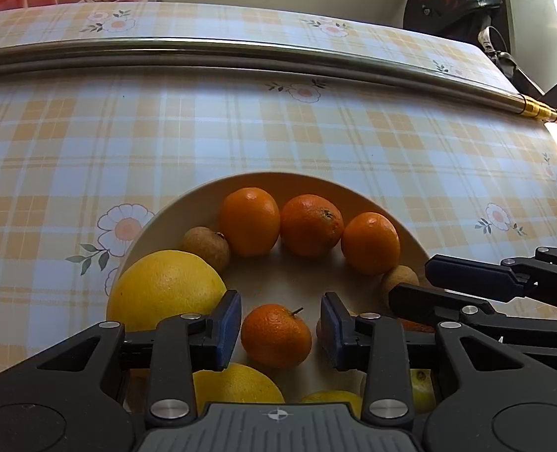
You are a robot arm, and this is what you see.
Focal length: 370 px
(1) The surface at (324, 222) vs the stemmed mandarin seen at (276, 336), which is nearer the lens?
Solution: The stemmed mandarin seen at (276, 336).
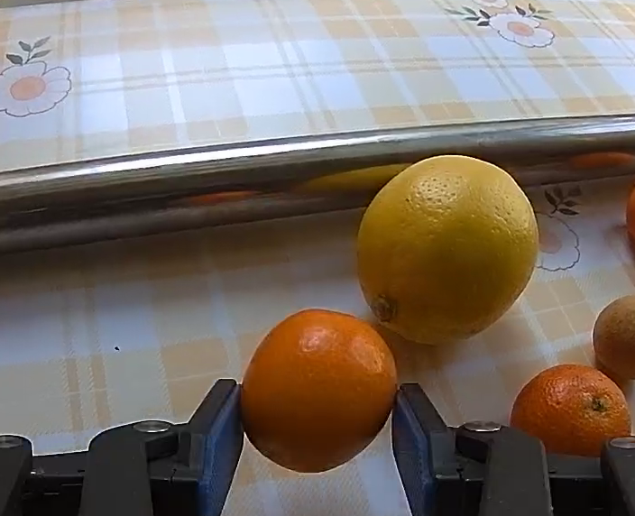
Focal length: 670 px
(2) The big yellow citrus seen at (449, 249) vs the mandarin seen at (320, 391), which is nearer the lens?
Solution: The mandarin.
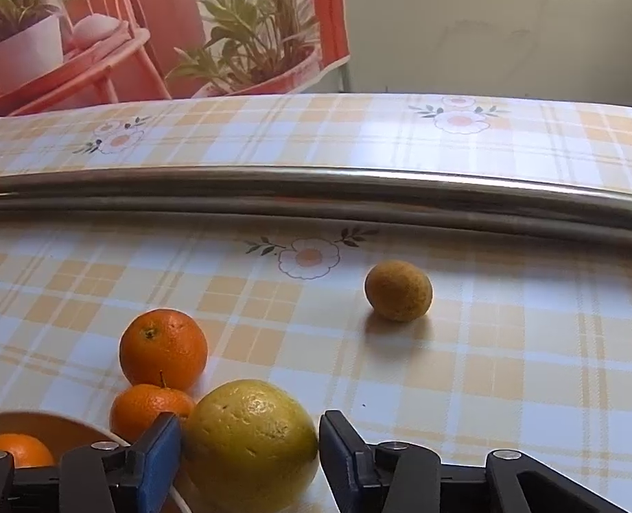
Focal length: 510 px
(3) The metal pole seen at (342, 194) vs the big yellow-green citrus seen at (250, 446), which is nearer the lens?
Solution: The big yellow-green citrus.
